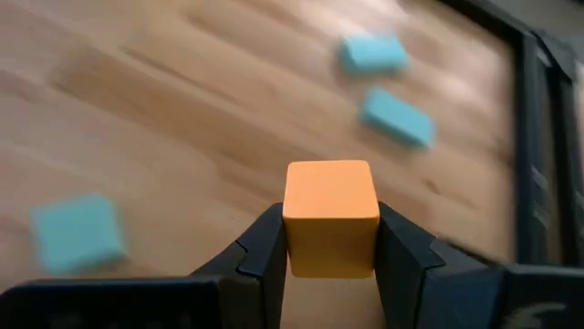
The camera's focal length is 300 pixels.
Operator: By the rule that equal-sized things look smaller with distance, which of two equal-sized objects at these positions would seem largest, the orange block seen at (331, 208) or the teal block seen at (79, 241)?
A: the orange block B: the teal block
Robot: A
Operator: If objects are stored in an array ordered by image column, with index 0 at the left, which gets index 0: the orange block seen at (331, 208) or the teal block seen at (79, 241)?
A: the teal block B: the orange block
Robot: A
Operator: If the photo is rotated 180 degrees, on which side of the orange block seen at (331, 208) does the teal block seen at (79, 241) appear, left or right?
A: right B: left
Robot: A
